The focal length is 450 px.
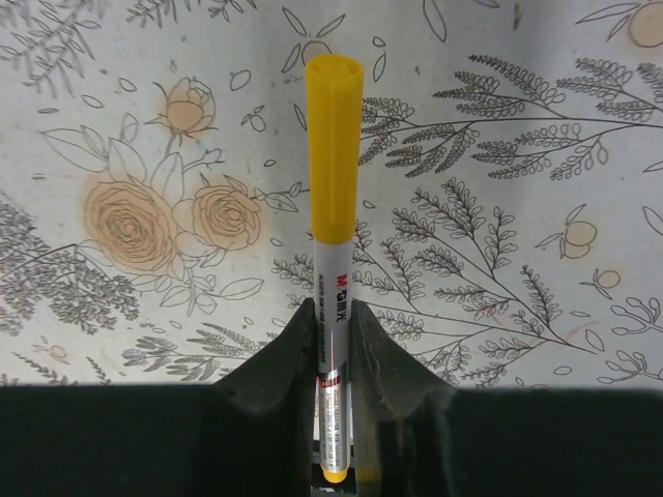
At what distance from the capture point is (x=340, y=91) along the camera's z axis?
0.089 metres

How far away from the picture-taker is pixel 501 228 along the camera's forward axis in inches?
5.74

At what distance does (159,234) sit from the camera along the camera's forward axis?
0.571ft

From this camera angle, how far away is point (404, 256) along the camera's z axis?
0.517 ft

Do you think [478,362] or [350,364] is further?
[478,362]

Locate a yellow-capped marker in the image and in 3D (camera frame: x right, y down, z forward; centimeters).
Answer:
[335, 155], at (0.1, -2.0, 9.5)

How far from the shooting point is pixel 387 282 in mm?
164

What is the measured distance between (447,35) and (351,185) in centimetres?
5.7

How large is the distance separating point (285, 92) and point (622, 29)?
9.4cm

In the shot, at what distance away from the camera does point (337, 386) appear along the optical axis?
13.3 centimetres

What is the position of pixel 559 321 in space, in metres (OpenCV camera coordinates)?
(0.082, 0.026, 0.158)

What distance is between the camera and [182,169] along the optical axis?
0.159m

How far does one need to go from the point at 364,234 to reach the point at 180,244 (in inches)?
2.83

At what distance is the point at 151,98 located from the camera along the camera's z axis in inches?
5.85

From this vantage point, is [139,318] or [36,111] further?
[139,318]

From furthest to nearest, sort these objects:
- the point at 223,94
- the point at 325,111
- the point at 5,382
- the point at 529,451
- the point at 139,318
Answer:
the point at 5,382, the point at 139,318, the point at 223,94, the point at 325,111, the point at 529,451

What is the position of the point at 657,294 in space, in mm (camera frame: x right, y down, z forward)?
(108, 15, 146)

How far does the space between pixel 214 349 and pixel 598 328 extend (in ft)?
0.500
